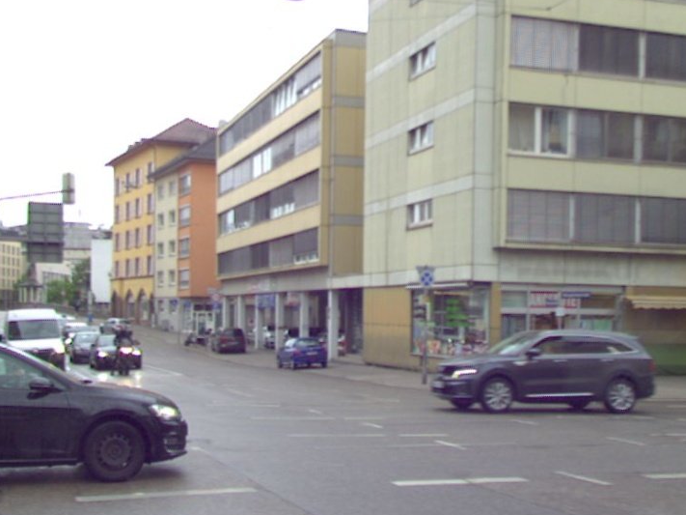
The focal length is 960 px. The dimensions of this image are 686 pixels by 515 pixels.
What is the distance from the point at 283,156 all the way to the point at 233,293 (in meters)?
16.6

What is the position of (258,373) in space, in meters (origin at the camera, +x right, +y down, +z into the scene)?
(-4.59, 6.15, 52.02)

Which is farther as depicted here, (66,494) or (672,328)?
(672,328)

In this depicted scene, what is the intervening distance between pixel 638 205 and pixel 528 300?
545 centimetres

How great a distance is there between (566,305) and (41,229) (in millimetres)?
41499

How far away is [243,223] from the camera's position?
6676cm

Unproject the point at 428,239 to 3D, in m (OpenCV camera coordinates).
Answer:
(3.34, -0.66, 37.92)

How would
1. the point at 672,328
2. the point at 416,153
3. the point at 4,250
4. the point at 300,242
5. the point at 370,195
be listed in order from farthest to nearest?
the point at 4,250, the point at 300,242, the point at 370,195, the point at 416,153, the point at 672,328

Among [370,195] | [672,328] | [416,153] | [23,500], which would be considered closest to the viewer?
[23,500]

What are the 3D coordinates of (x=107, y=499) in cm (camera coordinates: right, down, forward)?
(-231, 230, 925)

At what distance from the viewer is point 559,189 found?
3498 centimetres

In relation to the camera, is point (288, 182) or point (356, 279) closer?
point (356, 279)

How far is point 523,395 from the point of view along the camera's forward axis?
63.4 feet

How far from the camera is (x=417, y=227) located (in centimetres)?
3912

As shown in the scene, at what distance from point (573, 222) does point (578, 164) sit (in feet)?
8.04

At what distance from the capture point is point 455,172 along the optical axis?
35.8 meters

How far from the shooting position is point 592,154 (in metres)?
36.8

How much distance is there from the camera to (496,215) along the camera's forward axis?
3435 centimetres

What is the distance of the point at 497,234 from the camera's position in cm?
3419

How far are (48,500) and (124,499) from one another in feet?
2.36

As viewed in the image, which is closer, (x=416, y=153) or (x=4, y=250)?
(x=416, y=153)

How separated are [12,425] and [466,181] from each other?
2727 centimetres

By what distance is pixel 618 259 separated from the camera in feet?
117
